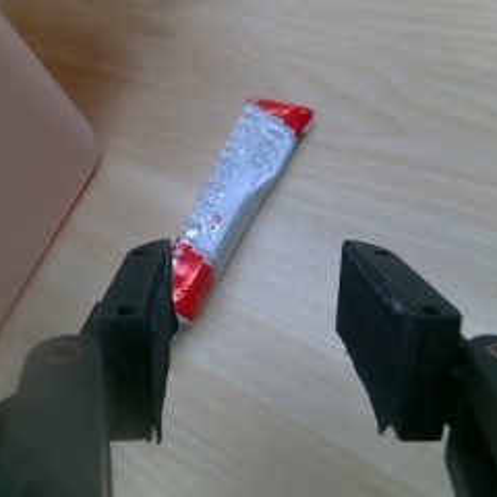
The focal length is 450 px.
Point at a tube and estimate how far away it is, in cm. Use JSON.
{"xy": [235, 195], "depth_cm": 19.5}
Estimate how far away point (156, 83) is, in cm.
24.4
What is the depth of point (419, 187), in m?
0.188
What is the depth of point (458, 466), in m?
0.066
